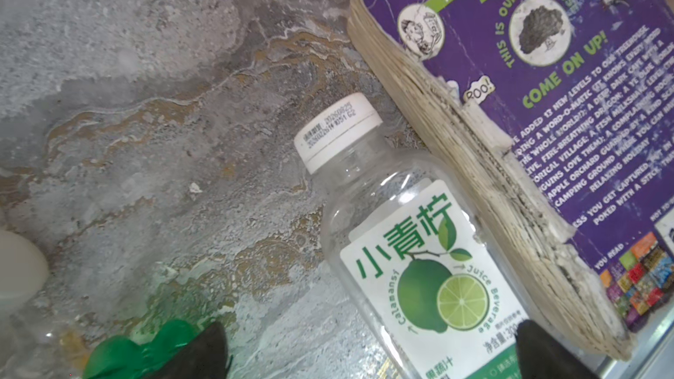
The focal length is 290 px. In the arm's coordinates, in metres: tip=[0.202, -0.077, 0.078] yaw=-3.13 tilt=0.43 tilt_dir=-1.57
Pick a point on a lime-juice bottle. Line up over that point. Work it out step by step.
Lime-juice bottle: pixel (424, 272)
Going straight down, the gripper lands at: (376, 298)
Offset right in the picture ≈ 0.020 m
Offset up in the picture ≈ 0.010 m
Picture right, in the arm's axes = (cos(yaw), sin(yaw)) = (cos(-3.13), sin(-3.13)) = (-1.000, -0.012)
Picture up, in the arm's axes = (-sin(yaw), cos(yaw)) = (0.012, -1.000)
Move = offset right · picture right + offset up · picture up = 0.020 · (-1.000, -0.012) + 0.010 · (0.012, -1.000) = (-0.020, -0.010) m
New position = tip + move = (0.202, -0.077) + (-0.020, -0.010) = (0.182, -0.087) m
Length of the move = √((-0.020)² + (-0.010)²) = 0.022 m
Lined up before moving (within 0.02 m)? 0.022 ≥ 0.02, so no
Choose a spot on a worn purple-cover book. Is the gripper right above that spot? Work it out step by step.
Worn purple-cover book: pixel (526, 7)
Going straight down, the gripper lands at: (376, 298)
Offset right in the picture ≈ 0.068 m
Offset up in the picture ≈ 0.120 m
Picture right, in the arm's axes = (cos(yaw), sin(yaw)) = (cos(-3.13), sin(-3.13)) = (-1.000, -0.012)
Picture up, in the arm's axes = (-sin(yaw), cos(yaw)) = (0.012, -1.000)
Move = offset right · picture right + offset up · picture up = 0.068 · (-1.000, -0.012) + 0.120 · (0.012, -1.000) = (-0.067, -0.121) m
New position = tip + move = (0.202, -0.077) + (-0.067, -0.121) = (0.135, -0.198) m
Length of the move = √((-0.067)² + (-0.121)²) = 0.138 m
Lined up (within 0.02 m)? 0.138 ≥ 0.02, so no
